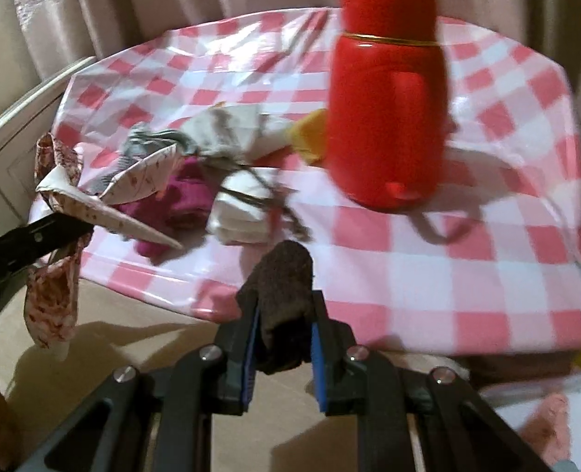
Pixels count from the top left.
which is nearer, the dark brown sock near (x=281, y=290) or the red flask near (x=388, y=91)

dark brown sock

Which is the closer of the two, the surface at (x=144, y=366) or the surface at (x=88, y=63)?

surface at (x=144, y=366)

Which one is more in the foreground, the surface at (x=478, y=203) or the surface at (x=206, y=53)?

surface at (x=478, y=203)

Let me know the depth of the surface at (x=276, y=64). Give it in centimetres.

54.2

